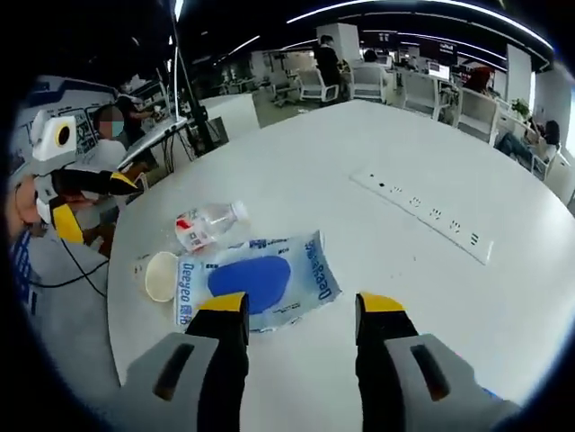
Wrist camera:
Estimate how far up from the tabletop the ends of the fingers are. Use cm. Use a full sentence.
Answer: The tool tip's height over the tabletop is 8.3 centimeters.
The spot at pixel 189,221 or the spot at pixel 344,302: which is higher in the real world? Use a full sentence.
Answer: The one that's higher is the spot at pixel 189,221.
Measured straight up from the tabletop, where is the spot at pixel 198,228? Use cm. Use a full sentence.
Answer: The spot at pixel 198,228 is 4.3 centimeters above the tabletop.
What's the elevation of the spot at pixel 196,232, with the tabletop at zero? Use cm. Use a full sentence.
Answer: Relative to the tabletop, the height of the spot at pixel 196,232 is 3.9 centimeters.
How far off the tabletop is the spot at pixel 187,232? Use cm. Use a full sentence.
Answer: Measured up from the tabletop, the spot at pixel 187,232 is at 4.5 centimeters.
